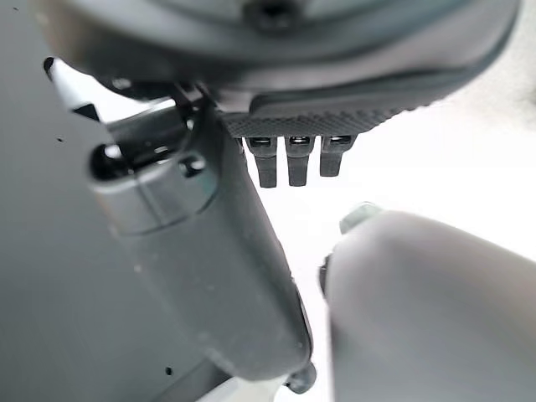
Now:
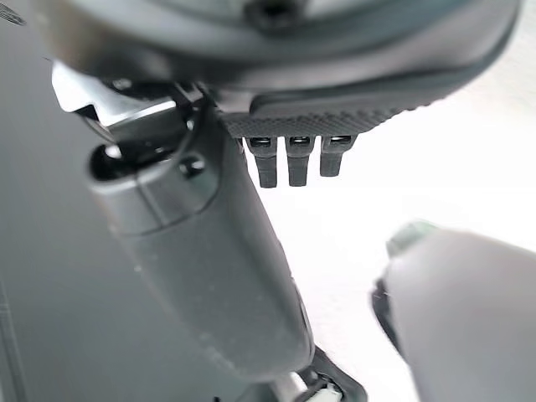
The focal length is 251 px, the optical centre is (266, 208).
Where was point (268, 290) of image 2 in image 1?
on the gripper
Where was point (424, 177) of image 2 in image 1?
[388, 174]
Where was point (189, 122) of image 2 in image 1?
on the gripper
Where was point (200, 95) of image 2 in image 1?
on the gripper
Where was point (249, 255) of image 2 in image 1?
on the gripper
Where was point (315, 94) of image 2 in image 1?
on the gripper
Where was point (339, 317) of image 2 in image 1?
hidden
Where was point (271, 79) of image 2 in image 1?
on the gripper
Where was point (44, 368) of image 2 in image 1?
out of view
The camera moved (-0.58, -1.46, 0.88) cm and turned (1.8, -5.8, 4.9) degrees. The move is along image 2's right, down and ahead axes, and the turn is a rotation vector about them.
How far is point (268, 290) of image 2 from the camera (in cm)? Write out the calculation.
Same point in image 1: it moves with the camera, so can't triangulate
Depth: about 7.1 cm
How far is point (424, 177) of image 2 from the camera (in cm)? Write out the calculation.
Same point in image 1: (388, 174)
Lens distortion: small
Without the rotation = (388, 174) rotated by (-1.8, 5.8, -4.9) degrees = (417, 168)
Parallax in y = 168 - 177 = -9 px, too small to triangulate
Depth: about 43.1 cm
